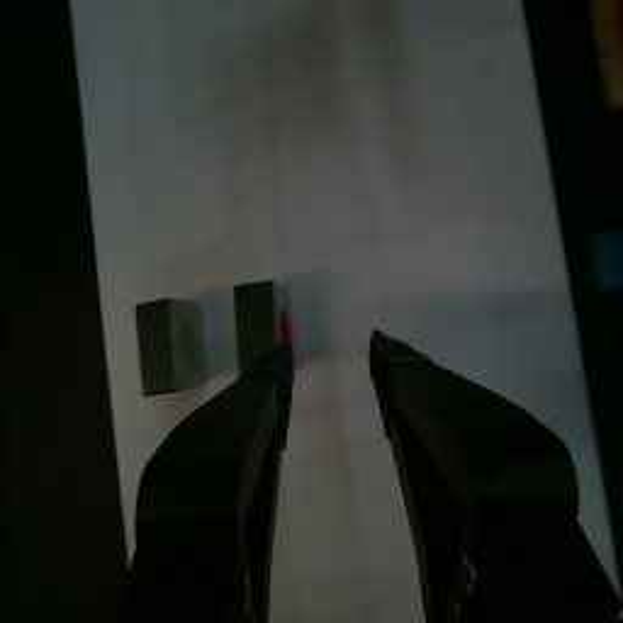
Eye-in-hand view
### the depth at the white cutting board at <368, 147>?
22.5 centimetres

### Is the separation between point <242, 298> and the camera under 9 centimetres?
No

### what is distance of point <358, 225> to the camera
22.4 centimetres

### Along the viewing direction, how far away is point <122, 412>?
24.5 centimetres

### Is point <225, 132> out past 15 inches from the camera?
No

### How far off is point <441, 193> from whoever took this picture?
21.7 centimetres

